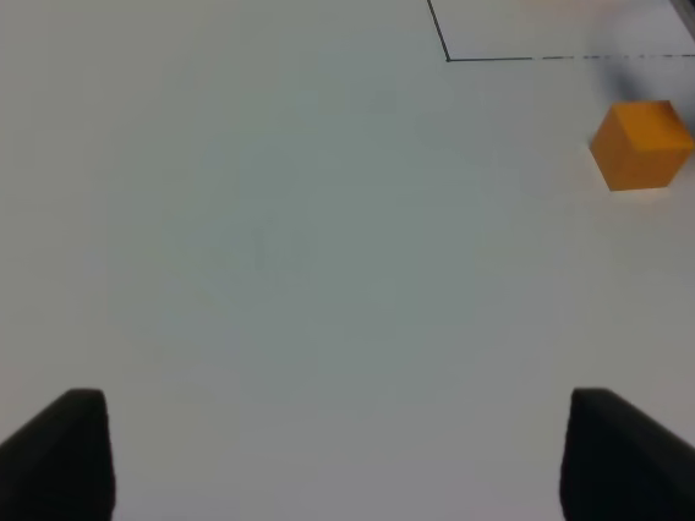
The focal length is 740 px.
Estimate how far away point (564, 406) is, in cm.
30.3
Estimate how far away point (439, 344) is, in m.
0.320
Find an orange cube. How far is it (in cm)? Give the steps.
Position in the image: (644, 143)
Edges: (590, 148), (694, 142)
Apparent size = √((694 − 590)² + (148 − 142)²) = 104 px
Real size ≈ 5.1 cm
Distance from the camera = focal length × real size ÷ apparent size = 740 × 5.1 ÷ 104 = 36.3 cm
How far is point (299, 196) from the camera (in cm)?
37.4
